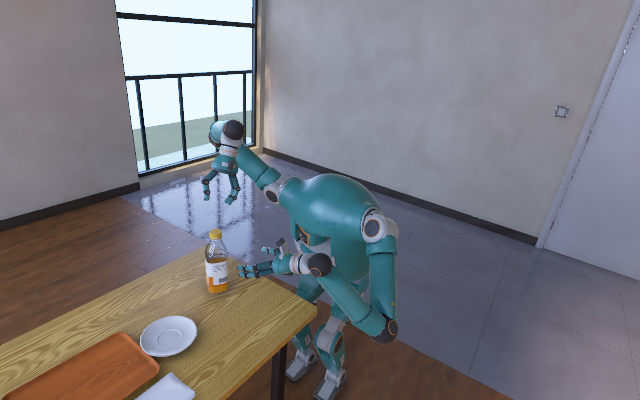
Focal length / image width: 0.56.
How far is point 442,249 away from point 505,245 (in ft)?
2.111

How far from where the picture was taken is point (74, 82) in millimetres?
2914

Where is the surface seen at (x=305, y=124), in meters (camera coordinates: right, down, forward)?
(-0.177, -0.920, 4.455)

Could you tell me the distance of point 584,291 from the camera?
9.135 feet

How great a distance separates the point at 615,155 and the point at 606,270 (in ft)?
3.226

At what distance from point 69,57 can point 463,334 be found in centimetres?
347.6

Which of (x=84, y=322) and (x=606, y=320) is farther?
(x=606, y=320)

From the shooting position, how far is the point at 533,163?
10.352ft

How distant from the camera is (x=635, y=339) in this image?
92.97 inches

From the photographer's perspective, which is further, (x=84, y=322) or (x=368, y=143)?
(x=368, y=143)

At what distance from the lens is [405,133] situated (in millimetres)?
3746

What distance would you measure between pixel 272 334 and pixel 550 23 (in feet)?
10.114

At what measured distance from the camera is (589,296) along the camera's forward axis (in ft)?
8.967

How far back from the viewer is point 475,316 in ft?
7.957

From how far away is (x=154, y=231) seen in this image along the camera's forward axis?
3.013m

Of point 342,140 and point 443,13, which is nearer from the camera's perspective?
point 443,13

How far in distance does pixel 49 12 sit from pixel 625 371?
443.3 centimetres

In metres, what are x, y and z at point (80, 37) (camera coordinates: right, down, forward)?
(-1.866, -1.266, 2.850)

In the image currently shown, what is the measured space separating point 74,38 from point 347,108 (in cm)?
252.9

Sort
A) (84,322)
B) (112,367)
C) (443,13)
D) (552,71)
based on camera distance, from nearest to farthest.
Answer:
(112,367), (84,322), (552,71), (443,13)

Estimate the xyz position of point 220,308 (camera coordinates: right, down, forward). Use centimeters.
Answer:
(-33.8, 36.9, 124.4)

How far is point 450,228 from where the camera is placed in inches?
138.42

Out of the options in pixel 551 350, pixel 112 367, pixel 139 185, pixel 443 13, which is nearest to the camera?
pixel 112 367
